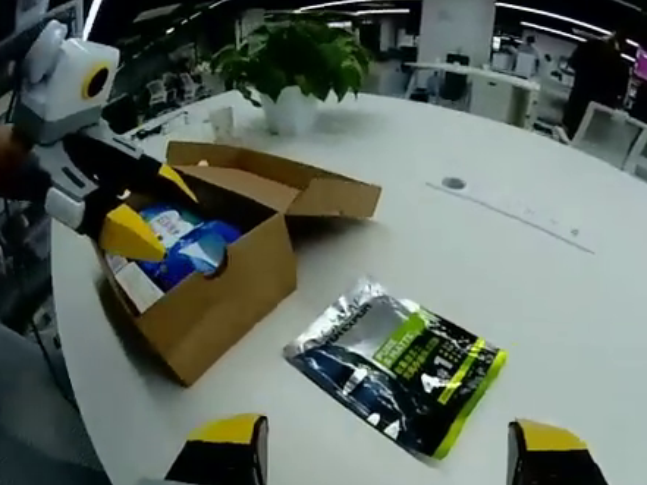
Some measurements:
Input: Looking at this photo, what's the depth of the white table at [606, 326]?
Output: 8.7 inches
Input: Determine whether the point at [468, 324] is positioned at a distance of less than 4.5 inches from the camera. True or false?
Output: false
Input: Between the point at [593, 145] and the white table at [606, 326], what's the distance?
Output: 72.4 inches
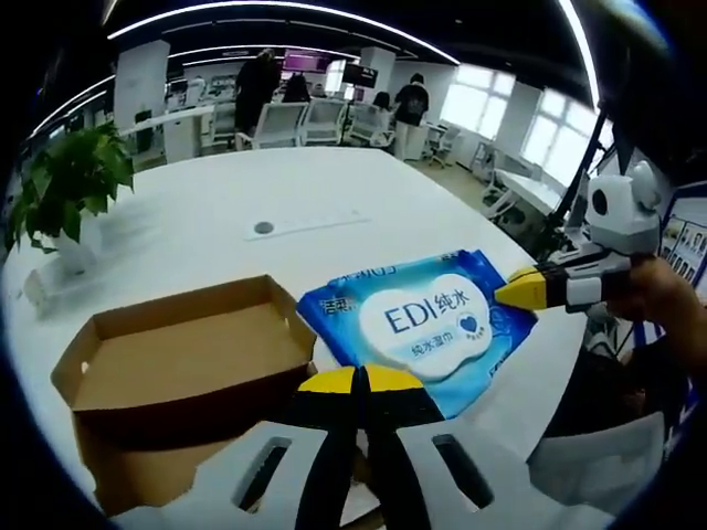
Input: Looking at this photo, what's the depth of the round grommet at [264, 228]?
Output: 17.3 inches
Input: Determine whether the point at [431, 417] is positioned at a distance of less than 4 inches from the camera. True or false?
Output: true
Input: Between the round grommet at [264, 228] and the point at [425, 251], what's the distance?
Output: 13.4 inches
